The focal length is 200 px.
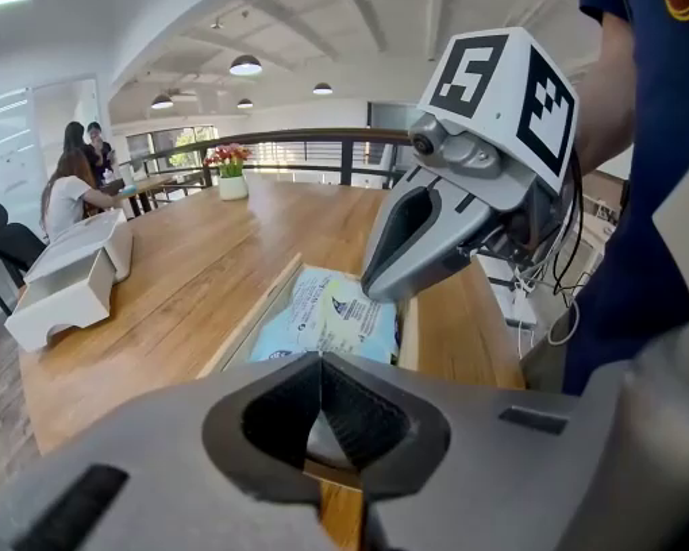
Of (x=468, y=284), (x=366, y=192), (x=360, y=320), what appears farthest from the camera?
(x=366, y=192)

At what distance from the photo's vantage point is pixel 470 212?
0.107 meters

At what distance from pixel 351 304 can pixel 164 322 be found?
24.8 centimetres

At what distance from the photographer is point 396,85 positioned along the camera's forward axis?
420.3 cm

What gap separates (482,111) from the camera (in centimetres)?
7.1

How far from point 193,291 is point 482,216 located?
13.66 inches

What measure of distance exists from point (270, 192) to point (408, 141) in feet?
2.411

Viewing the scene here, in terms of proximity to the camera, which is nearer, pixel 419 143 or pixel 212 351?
pixel 419 143

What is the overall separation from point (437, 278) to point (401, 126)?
6.891 meters

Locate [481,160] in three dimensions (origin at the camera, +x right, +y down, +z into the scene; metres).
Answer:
(0.078, -0.061, 0.093)

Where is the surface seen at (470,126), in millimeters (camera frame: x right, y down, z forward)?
(67, -73, 80)

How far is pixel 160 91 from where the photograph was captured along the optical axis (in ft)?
8.640

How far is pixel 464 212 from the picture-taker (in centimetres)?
11.0

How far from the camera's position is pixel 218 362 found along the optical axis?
107 mm

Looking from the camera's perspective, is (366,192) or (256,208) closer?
(256,208)

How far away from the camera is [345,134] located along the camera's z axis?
3.100 ft

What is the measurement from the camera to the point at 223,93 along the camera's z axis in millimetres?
3938

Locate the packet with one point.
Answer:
[324,315]
